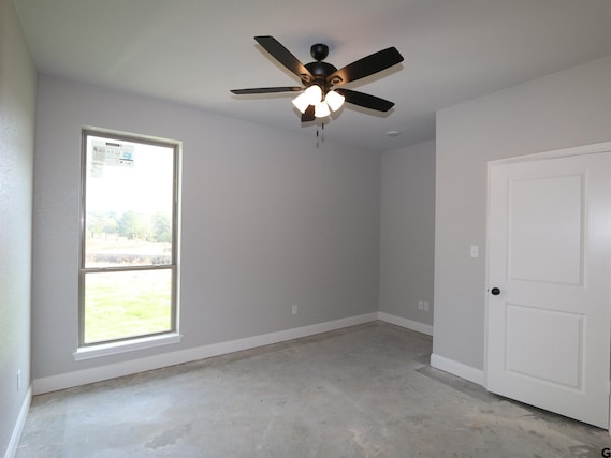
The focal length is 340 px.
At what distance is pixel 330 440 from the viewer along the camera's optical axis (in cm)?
236

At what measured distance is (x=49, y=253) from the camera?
9.99 ft

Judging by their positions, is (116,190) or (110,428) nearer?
(110,428)

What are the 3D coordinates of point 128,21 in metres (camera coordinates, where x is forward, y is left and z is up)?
(2.21, 1.13, 1.33)

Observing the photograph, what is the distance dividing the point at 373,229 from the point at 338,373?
264 centimetres

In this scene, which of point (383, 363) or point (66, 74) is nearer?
point (66, 74)

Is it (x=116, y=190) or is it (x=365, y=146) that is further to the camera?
(x=365, y=146)

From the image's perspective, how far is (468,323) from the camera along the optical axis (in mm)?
3357

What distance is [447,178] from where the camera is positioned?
357cm

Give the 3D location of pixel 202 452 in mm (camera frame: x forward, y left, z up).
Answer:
(2227, 666, -1446)

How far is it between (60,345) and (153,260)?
1.07 meters

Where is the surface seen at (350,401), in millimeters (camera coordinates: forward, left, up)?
(2883, -382, -1459)

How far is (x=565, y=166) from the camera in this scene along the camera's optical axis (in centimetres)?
269

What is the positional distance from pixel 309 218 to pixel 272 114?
4.98ft

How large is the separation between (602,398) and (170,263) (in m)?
3.98

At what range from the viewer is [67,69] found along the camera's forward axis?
2.86 metres

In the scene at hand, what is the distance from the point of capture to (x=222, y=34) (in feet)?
7.61

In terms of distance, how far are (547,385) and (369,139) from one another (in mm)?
3457

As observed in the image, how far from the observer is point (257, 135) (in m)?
4.24

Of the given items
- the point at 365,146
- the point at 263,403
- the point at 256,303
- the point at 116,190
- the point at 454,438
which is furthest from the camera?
the point at 365,146

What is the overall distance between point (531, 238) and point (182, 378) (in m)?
3.42

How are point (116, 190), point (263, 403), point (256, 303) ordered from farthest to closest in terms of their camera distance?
1. point (256, 303)
2. point (116, 190)
3. point (263, 403)

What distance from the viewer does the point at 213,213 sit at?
3.92 meters
